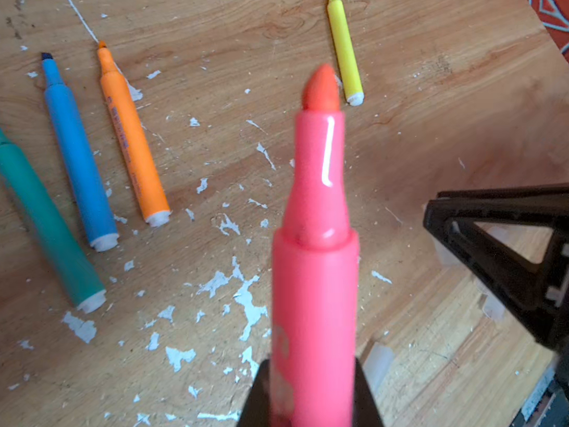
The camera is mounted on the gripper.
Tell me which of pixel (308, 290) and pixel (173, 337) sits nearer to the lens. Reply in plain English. Should be pixel (308, 290).
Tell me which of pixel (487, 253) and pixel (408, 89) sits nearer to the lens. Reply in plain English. Should be pixel (487, 253).
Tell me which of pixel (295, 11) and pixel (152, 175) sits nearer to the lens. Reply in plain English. Should be pixel (152, 175).
